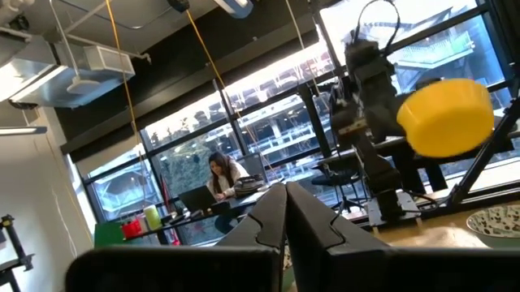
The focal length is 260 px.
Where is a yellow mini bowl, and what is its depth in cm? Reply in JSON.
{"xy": [444, 114], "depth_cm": 35.4}
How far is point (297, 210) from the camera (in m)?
0.08
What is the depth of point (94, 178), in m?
3.95
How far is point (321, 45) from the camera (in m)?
3.06
